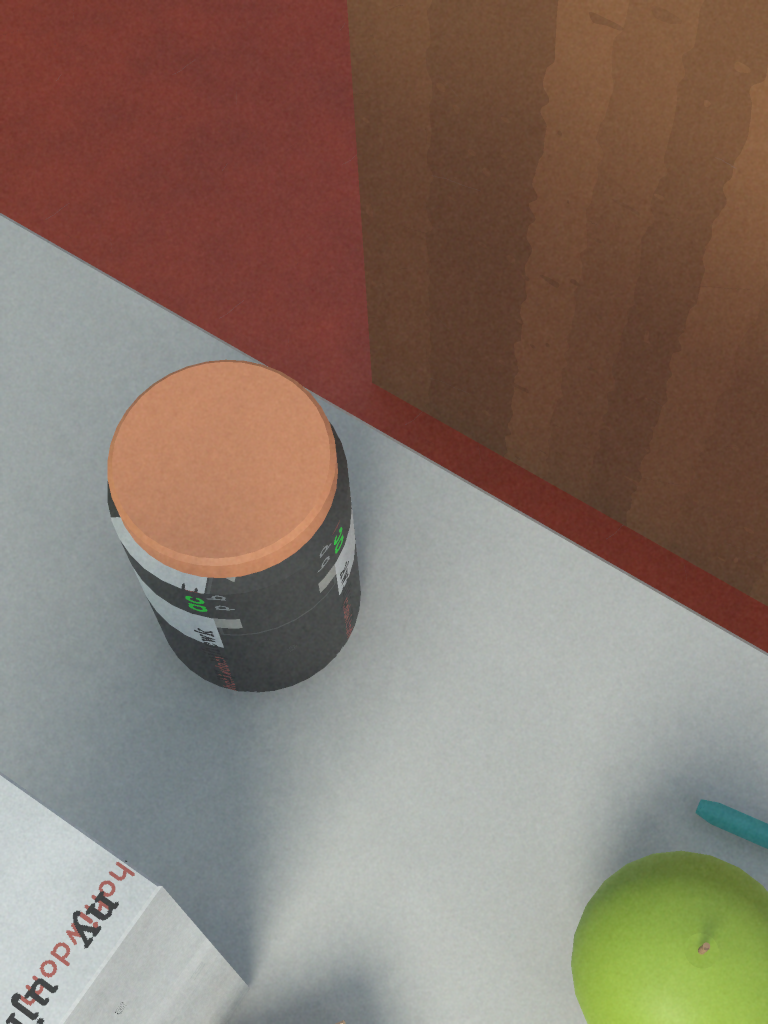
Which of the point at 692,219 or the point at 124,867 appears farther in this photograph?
the point at 692,219

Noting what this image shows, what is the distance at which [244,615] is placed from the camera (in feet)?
1.801

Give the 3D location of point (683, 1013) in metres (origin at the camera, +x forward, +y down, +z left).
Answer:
(0.515, 0.170, -0.101)

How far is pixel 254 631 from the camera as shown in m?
0.565

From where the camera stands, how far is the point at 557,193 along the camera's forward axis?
3.625 feet

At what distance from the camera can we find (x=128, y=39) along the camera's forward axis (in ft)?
5.763

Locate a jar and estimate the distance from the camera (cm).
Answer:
(238, 522), 51.8 cm

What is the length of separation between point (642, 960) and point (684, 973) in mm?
15

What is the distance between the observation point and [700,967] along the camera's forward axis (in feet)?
1.695

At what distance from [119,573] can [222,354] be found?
0.380 feet

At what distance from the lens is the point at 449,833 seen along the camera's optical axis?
612mm

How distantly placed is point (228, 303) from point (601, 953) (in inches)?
45.83

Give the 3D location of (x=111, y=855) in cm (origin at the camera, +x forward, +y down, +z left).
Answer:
(39.5, 8.9, 7.1)

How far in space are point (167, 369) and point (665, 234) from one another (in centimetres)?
49.0

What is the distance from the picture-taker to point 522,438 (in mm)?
1467

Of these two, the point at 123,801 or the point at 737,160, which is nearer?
the point at 123,801

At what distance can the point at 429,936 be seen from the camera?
59.6 centimetres

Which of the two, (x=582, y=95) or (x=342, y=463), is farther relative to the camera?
(x=582, y=95)
